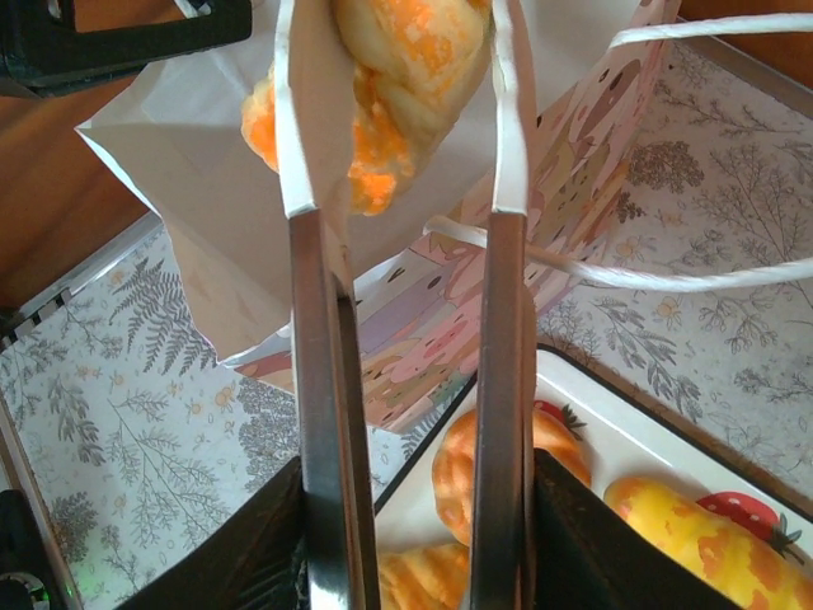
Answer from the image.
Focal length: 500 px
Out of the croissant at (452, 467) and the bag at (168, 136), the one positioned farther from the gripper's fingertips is the croissant.
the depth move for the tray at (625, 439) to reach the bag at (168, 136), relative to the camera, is closer
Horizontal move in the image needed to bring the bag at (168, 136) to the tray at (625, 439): right.
